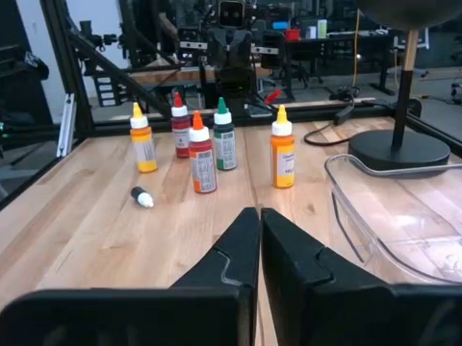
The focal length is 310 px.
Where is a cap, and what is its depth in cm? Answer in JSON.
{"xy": [281, 125], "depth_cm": 43.1}
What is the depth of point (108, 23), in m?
2.075
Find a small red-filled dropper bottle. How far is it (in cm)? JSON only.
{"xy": [181, 119], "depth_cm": 56.6}
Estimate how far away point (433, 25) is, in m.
0.407
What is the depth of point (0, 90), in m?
0.754
